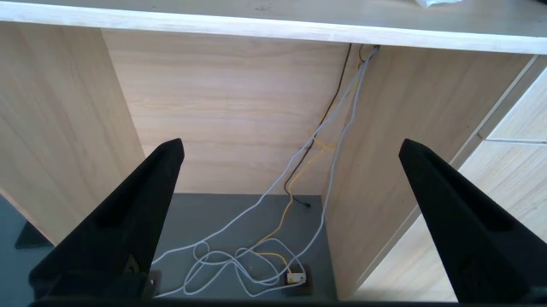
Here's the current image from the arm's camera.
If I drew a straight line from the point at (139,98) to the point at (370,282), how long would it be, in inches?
~35.2 in

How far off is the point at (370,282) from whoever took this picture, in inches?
It's roughly 32.4 in from the lens.

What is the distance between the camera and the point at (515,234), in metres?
It's 0.082 m away.

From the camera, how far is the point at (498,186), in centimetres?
Looks like 47.0 cm.

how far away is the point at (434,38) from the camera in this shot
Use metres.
It's 0.283 m away.

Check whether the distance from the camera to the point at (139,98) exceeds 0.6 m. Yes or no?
Yes

